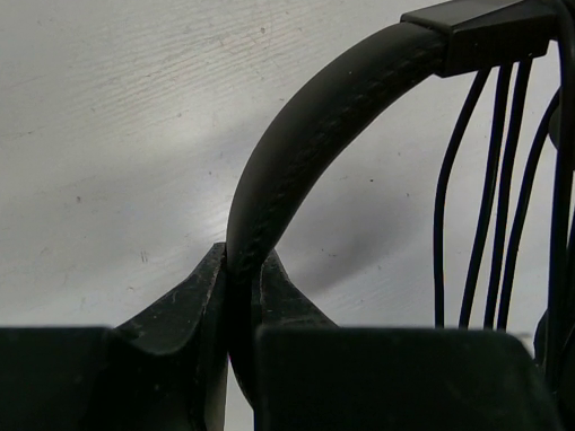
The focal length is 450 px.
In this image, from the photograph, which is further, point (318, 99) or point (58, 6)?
point (58, 6)

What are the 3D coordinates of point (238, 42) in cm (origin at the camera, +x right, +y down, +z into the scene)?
(-2.6, -9.3, 23.4)

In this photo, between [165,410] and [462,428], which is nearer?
[462,428]

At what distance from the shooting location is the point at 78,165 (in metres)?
0.218

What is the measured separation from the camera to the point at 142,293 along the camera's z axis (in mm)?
240

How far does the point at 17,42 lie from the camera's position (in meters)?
0.200

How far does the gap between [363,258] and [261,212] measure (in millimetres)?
188

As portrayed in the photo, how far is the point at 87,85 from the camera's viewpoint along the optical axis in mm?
213

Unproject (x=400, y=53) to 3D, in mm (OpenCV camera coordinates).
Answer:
(24, -35, 96)

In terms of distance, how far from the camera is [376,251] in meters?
0.284

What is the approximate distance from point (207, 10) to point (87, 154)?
0.097 metres

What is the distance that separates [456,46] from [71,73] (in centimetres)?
18.6

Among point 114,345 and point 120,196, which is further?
point 120,196

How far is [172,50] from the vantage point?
22.3 centimetres

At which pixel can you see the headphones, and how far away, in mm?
(315, 100), 102 mm

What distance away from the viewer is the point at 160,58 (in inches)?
8.75

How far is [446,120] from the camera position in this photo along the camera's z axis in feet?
0.934

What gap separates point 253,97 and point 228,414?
0.174m
